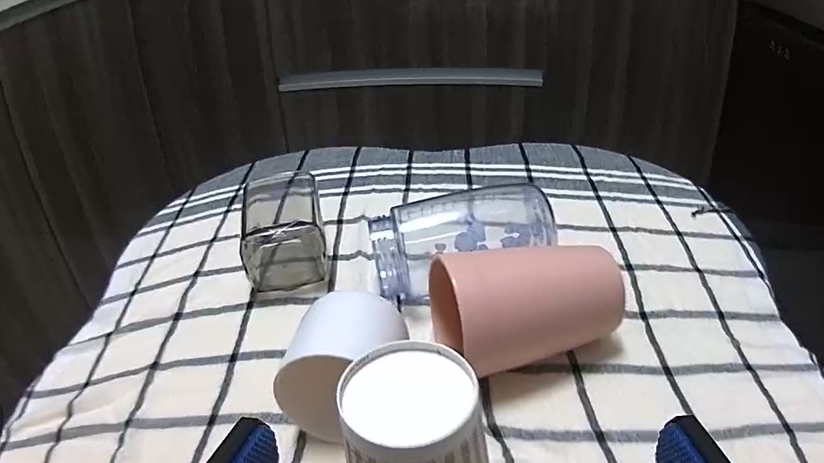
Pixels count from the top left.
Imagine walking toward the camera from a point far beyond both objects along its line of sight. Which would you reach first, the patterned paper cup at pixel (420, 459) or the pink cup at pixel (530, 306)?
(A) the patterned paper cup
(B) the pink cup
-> (B)
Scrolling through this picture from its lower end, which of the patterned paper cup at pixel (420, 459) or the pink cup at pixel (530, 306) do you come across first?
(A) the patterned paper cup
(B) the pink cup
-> (A)
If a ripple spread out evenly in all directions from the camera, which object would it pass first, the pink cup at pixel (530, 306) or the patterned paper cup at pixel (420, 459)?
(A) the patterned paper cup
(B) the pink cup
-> (A)
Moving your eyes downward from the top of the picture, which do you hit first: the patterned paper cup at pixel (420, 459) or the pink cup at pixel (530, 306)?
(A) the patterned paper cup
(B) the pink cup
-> (B)
